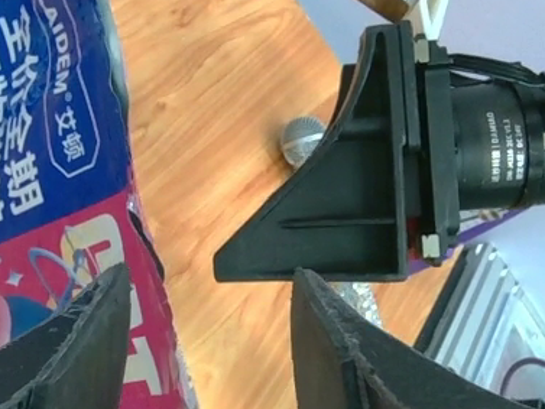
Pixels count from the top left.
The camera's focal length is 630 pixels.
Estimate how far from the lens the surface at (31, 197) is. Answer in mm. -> It's 226 millimeters away.
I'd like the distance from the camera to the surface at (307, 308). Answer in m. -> Maybe 0.124 meters.
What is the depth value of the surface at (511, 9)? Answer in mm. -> The surface at (511, 9) sits about 677 millimeters away.
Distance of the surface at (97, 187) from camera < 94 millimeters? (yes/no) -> No
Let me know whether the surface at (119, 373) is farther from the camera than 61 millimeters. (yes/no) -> Yes
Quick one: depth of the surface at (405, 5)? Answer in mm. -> Roughly 289 millimeters from the viewpoint.
